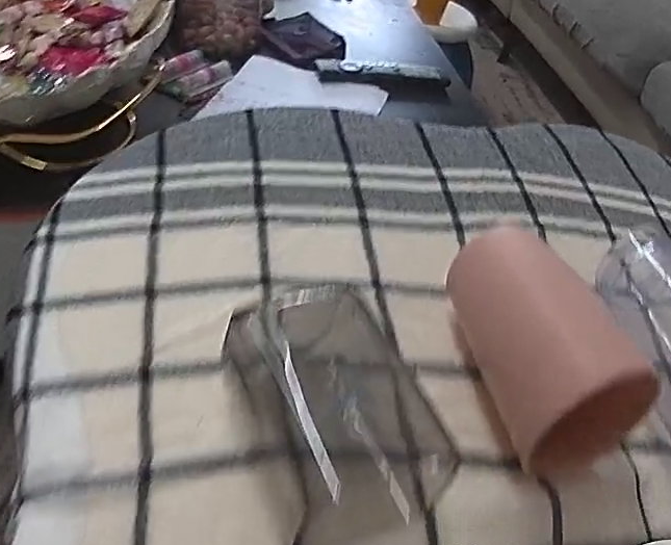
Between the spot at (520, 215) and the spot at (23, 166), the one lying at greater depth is the spot at (23, 166).
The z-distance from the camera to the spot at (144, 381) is 0.284 m.
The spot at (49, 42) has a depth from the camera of 0.529 m.
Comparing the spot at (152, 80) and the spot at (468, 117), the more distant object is the spot at (468, 117).
